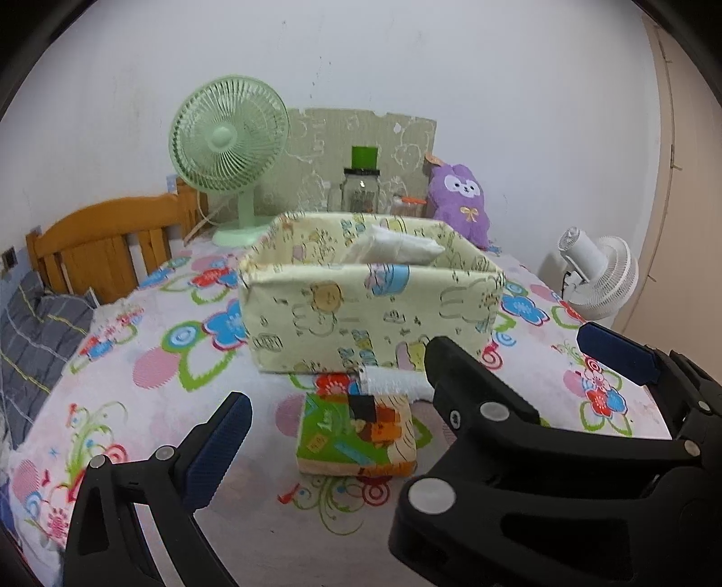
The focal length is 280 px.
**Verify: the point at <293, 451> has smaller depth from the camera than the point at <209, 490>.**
nope

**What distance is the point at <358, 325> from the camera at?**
approx. 0.197 m

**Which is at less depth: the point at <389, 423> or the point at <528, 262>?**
the point at <389, 423>

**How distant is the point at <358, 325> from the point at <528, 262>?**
approx. 0.806 m

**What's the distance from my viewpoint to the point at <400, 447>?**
approx. 0.153 m

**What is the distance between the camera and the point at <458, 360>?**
approx. 0.083 m

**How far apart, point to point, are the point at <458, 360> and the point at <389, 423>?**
approx. 0.103 m

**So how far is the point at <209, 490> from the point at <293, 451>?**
approx. 0.105 m

